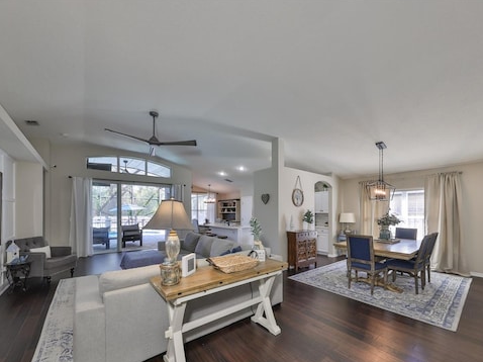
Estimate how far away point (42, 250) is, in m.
3.910
